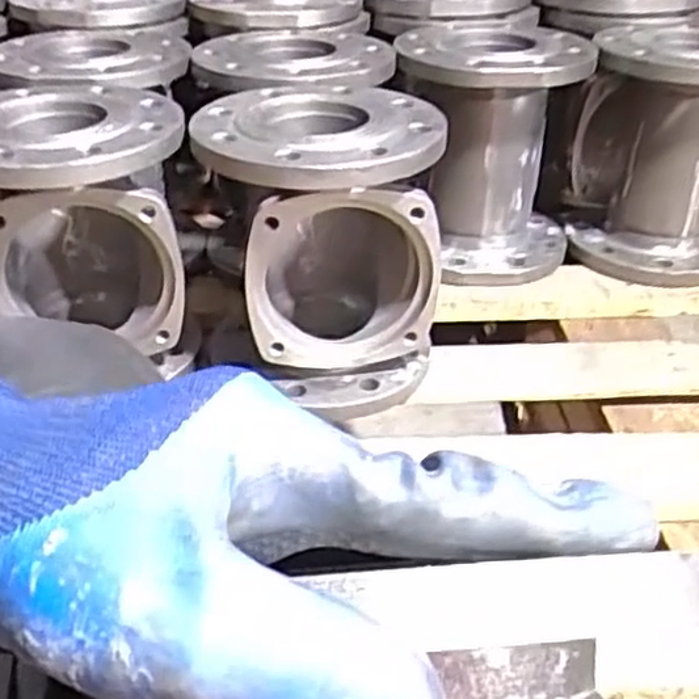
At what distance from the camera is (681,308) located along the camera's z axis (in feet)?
2.889

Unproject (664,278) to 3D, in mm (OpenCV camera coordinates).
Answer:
(312, -70, 876)

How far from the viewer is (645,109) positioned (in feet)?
2.816

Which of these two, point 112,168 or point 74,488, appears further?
point 112,168

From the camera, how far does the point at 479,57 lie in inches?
31.13

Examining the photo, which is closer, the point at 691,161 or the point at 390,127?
the point at 390,127

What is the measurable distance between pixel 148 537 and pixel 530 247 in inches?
31.65

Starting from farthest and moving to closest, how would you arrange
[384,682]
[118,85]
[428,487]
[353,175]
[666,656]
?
1. [118,85]
2. [353,175]
3. [666,656]
4. [428,487]
5. [384,682]

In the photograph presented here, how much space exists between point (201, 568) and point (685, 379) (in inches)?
27.35

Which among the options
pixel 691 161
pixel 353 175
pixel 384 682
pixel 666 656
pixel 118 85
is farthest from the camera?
pixel 691 161

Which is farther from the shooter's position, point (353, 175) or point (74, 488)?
point (353, 175)

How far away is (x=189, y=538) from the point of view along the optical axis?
0.157 metres

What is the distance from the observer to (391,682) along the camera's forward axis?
14.9 centimetres

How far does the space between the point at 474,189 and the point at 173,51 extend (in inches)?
12.69

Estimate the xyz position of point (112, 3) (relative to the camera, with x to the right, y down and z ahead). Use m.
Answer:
(-0.250, -0.365, 0.910)

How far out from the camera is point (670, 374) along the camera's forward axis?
77.5 cm

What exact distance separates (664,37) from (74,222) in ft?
1.937

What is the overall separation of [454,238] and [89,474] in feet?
2.525

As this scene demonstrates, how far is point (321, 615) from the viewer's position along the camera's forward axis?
0.499ft

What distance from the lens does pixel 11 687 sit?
0.248m

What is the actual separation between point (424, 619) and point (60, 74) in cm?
71.5

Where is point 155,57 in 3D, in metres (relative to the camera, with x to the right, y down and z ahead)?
(-0.182, -0.274, 0.809)

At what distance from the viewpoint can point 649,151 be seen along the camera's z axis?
88.5 centimetres
